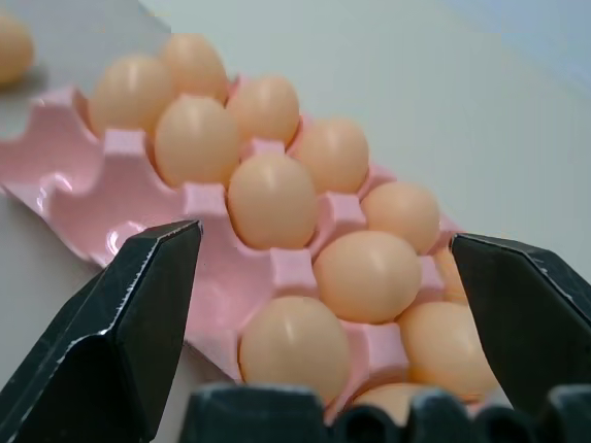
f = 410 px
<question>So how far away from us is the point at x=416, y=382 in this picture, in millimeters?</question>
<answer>about 145 millimeters</answer>
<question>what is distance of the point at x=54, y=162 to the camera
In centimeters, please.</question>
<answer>about 17.7 centimeters</answer>
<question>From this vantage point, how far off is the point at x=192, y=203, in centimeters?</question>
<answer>about 16.1 centimeters</answer>
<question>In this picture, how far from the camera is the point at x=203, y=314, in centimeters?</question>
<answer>about 15.0 centimeters</answer>
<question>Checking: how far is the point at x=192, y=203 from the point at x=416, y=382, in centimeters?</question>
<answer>about 10.7 centimeters</answer>
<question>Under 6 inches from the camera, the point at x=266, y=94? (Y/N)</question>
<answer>N</answer>
